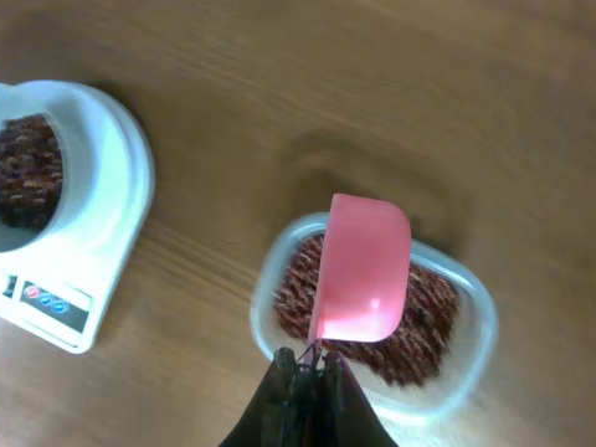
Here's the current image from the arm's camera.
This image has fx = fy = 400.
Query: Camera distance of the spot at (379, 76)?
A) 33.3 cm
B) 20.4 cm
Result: A
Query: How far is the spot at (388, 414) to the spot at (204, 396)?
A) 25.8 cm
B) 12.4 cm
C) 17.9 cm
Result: C
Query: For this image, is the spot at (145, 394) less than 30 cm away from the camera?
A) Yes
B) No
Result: B
